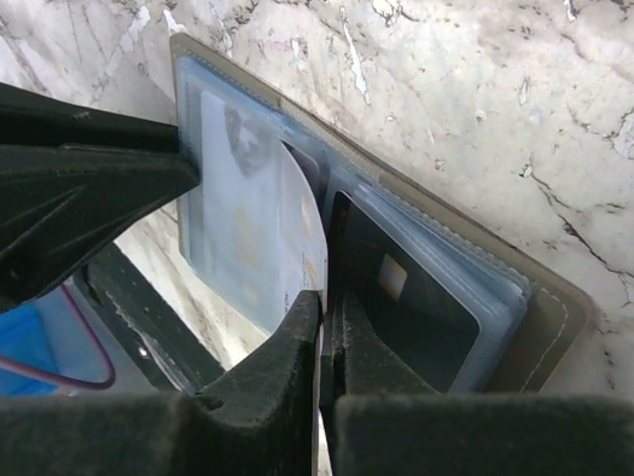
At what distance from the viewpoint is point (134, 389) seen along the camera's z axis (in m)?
0.465

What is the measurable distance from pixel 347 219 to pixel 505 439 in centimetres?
11.5

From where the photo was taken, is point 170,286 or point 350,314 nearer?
point 350,314

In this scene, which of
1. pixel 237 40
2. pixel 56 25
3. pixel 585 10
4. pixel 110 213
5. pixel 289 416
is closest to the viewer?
pixel 289 416

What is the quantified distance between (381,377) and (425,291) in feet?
0.166

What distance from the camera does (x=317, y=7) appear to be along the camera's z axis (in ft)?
0.432

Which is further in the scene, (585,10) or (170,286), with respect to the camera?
(170,286)

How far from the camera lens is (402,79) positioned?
120 millimetres

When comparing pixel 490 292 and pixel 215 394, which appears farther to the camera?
pixel 490 292

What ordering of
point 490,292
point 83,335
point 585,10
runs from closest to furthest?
point 585,10 < point 490,292 < point 83,335

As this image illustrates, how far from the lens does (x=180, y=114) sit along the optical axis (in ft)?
0.618

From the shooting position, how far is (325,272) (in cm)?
15.5

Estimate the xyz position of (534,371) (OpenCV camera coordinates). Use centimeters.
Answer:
(5.1, 3.1, 12.0)

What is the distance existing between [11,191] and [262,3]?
0.097 metres

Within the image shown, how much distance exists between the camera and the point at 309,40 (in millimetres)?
138

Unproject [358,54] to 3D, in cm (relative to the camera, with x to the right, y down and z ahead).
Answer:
(1.0, -4.5, 12.7)

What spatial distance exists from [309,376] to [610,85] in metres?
0.071

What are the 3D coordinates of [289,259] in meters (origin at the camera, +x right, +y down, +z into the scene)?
(-0.009, 0.007, 0.176)

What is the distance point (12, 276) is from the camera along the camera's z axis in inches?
7.45

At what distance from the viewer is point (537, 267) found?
0.367 feet

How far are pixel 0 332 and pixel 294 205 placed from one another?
2.394 ft

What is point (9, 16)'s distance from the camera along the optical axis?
1.064ft

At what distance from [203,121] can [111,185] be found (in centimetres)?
3.8
